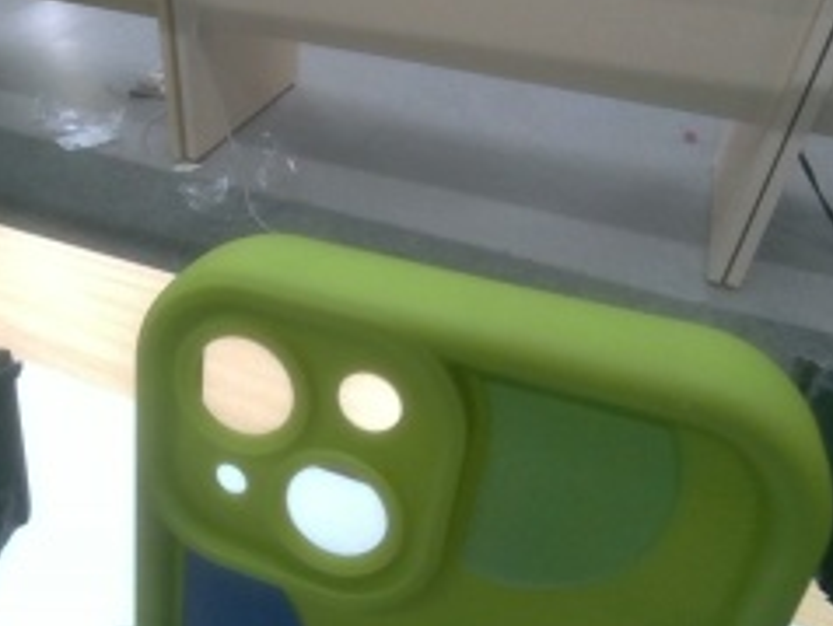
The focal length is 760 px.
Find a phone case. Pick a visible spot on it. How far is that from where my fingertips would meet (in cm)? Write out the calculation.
Where the fingertips would meet: pixel (381, 367), depth ≈ 11.2 cm
Phone case: pixel (484, 487), depth ≈ 8.4 cm
Ahead = object depth − fingertip depth = 8.4 − 11.2 = -2.8 cm
Right of the fingertips ≈ 0.9 cm
Down from the fingertips ≈ 1.2 cm
Distance = √(ahead² + right² + down²) = √((-2.8)² + 0.9² + 1.2²) = 3.2 cm
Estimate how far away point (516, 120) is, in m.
2.05
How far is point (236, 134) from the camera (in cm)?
191.3
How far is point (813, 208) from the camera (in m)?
1.76
